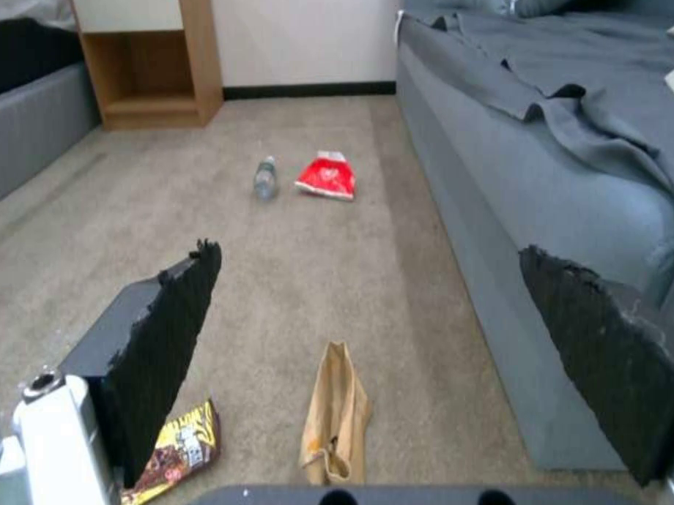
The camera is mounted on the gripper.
The estimated depth of the paper bag at column 335, row 416 from the camera is 482 mm.
Pixel column 149, row 99 is at a depth of 1514 mm.
Seen from the camera, pixel column 341, row 91 lies at a depth of 1726 mm.
The depth of pixel column 85, row 149 exceeds that of pixel column 672, row 219 by 1055 mm.
From the lens, pixel column 296, row 80 is about 1708 mm away.
The distance between the lens and pixel column 327, row 440 is 444 mm.
The distance between the camera and pixel column 69, row 281 comes out to 764 mm.
The real-world distance between pixel column 341, row 91 and pixel column 149, row 99 is approximately 843 mm.
